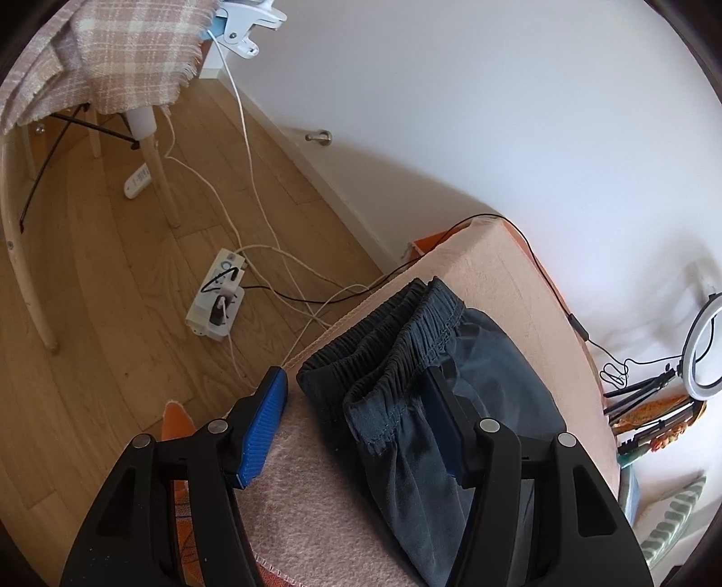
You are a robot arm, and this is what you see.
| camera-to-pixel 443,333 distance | 0.135 metres |
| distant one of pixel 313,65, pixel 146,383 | Pixel 313,65 |
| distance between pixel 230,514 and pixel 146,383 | 0.422 metres |
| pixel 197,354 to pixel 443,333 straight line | 0.409 metres |
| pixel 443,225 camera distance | 0.603 metres |
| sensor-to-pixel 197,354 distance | 0.395 metres |
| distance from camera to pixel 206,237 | 0.502 metres |
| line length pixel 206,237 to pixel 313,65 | 0.608 metres |
